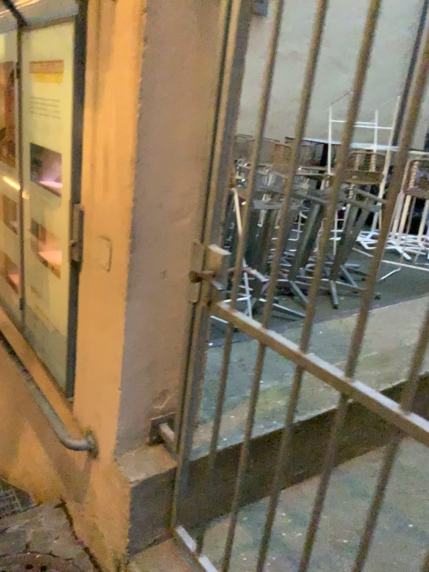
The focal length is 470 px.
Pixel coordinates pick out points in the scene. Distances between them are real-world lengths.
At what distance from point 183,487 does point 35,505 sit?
3.38 feet

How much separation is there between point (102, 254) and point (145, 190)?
0.85ft

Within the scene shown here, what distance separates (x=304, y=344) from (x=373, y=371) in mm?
763

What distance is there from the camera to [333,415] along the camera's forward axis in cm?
195

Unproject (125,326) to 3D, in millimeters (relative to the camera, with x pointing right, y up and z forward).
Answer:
(-261, -137, 1396)

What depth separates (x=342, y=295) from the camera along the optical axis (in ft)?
11.1

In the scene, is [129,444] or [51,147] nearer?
[129,444]

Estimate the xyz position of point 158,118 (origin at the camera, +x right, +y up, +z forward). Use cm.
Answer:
(-15, 43, 126)

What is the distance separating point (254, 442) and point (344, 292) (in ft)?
6.20

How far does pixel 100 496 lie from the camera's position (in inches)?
63.5

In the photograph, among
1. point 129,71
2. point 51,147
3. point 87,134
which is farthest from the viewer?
point 51,147

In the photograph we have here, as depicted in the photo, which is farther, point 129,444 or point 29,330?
point 29,330

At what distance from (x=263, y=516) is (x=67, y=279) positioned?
113 centimetres

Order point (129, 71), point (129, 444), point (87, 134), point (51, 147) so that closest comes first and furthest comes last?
point (129, 71) < point (87, 134) < point (129, 444) < point (51, 147)

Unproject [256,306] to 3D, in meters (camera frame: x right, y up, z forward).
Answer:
(0.26, -0.16, 2.81)

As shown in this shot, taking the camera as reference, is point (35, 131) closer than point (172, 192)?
No

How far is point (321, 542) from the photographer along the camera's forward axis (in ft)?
5.51

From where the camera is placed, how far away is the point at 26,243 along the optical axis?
6.72 ft

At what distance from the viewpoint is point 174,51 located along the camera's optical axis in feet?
4.01

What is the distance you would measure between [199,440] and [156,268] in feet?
2.11

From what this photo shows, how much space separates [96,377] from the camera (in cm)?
157

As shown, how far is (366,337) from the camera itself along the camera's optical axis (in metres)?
2.44

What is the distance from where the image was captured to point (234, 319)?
48.1 inches
